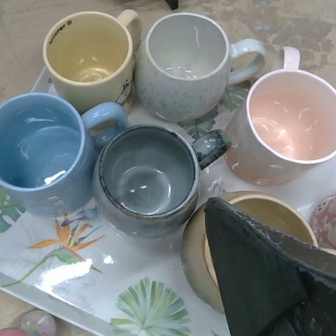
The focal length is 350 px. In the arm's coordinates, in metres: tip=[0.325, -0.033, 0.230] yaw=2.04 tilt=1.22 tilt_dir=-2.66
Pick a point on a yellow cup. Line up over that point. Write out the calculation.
Yellow cup: at (89, 47)
Where the gripper would land: (116, 252)
Gap right in the image ≈ -0.025 m
Gap up in the image ≈ 0.194 m
Image right, in the arm's axes = (cos(yaw), sin(yaw)) = (cos(2.04), sin(2.04)) = (-0.452, 0.892)
Image up, in the arm's axes = (-sin(yaw), cos(yaw)) = (-0.892, -0.452)
Move = gap right × image right + gap up × image up = -0.025 × (-0.452, 0.892) + 0.194 × (-0.892, -0.452) = (-0.162, -0.110) m
Goal = tip + move = (0.325, -0.033) + (-0.162, -0.110) = (0.163, -0.143) m
Distance to move = √((-0.162)² + (-0.110)²) = 0.196 m
Lined up already (within 0.02 m)? 0.196 ≥ 0.02, so no
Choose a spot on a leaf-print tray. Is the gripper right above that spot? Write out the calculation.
Leaf-print tray: at (132, 309)
Where the gripper would land: (116, 252)
Gap right in the image ≈ 0.014 m
Gap up in the image ≈ -0.052 m
Image right, in the arm's axes = (cos(yaw), sin(yaw)) = (cos(2.04), sin(2.04)) = (-0.452, 0.892)
Image up, in the arm's axes = (-sin(yaw), cos(yaw)) = (-0.892, -0.452)
Move = gap right × image right + gap up × image up = 0.014 × (-0.452, 0.892) + (-0.052) × (-0.892, -0.452) = (0.040, 0.036) m
Goal = tip + move = (0.325, -0.033) + (0.040, 0.036) = (0.365, 0.003) m
Distance to move = √(0.040² + 0.036²) = 0.054 m
Lined up (within 0.02 m)? 0.054 ≥ 0.02, so no
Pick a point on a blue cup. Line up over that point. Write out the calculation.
Blue cup: at (30, 146)
Where the gripper would land: (116, 252)
Gap right in the image ≈ -0.089 m
Gap up in the image ≈ 0.103 m
Image right, in the arm's axes = (cos(yaw), sin(yaw)) = (cos(2.04), sin(2.04)) = (-0.452, 0.892)
Image up, in the arm's axes = (-sin(yaw), cos(yaw)) = (-0.892, -0.452)
Move = gap right × image right + gap up × image up = -0.089 × (-0.452, 0.892) + 0.103 × (-0.892, -0.452) = (-0.052, -0.126) m
Goal = tip + move = (0.325, -0.033) + (-0.052, -0.126) = (0.273, -0.159) m
Distance to move = √((-0.052)² + (-0.126)²) = 0.136 m
Lined up already (within 0.02 m)? 0.136 ≥ 0.02, so no
